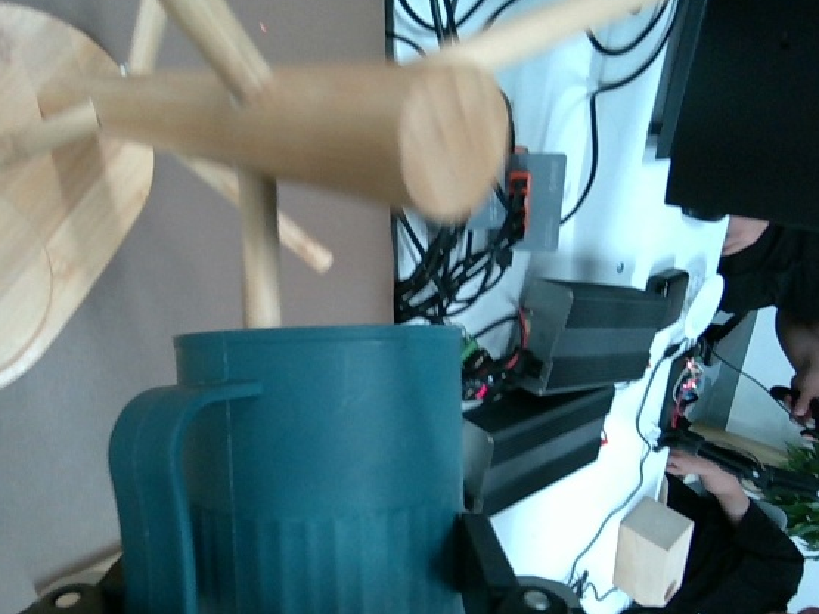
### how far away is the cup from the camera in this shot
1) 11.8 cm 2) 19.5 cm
1

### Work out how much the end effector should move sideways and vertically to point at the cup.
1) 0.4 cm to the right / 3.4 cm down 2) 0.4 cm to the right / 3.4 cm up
2

